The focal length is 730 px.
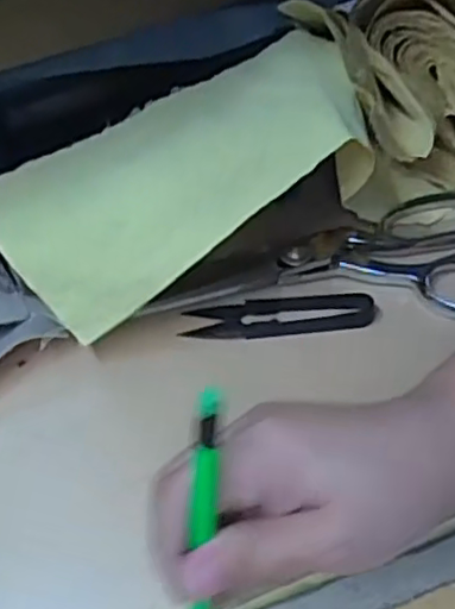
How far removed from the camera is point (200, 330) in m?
0.38

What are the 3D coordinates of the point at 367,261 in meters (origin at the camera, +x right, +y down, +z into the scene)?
(0.075, -0.022, 0.403)

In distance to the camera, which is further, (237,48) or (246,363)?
(237,48)

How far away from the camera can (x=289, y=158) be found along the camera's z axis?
34.3 centimetres

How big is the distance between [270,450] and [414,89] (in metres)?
0.29

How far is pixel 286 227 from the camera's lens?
421mm

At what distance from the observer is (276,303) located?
389 millimetres

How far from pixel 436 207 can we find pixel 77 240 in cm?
20.4

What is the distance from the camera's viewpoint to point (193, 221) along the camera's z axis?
343 millimetres

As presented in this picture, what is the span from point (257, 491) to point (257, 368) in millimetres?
147

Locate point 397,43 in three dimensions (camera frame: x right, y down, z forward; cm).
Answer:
(9.3, -14.2, 43.1)

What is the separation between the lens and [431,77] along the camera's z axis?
440 millimetres

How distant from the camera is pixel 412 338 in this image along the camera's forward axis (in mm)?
373

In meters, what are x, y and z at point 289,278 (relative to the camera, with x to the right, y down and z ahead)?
(0.032, -0.012, 0.395)

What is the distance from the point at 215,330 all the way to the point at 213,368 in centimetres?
2.2

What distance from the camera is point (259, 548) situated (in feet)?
0.75

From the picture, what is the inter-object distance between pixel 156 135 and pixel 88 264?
7.2 centimetres

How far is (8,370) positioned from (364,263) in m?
0.19

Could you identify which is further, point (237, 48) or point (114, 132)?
point (237, 48)

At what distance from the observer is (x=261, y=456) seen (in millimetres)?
228
